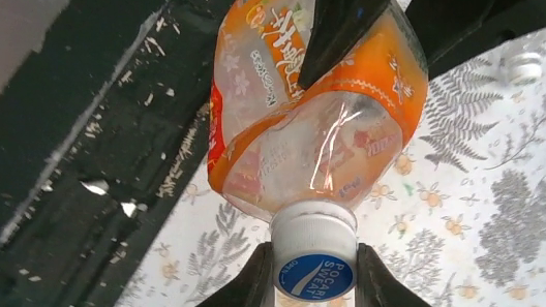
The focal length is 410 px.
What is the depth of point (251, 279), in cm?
10.8
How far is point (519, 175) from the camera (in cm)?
41.9
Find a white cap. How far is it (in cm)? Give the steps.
Position in the image: (314, 233)
Opposite edges: (311, 200), (317, 301)
Span in the image = sqrt((317 - 311)^2 + (301 - 200)^2) = 101 px
Real span ≈ 3.5 cm
Distance = focal length * real span / span in the image = 410 * 3.5 / 101 = 14.2 cm
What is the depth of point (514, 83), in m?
0.397
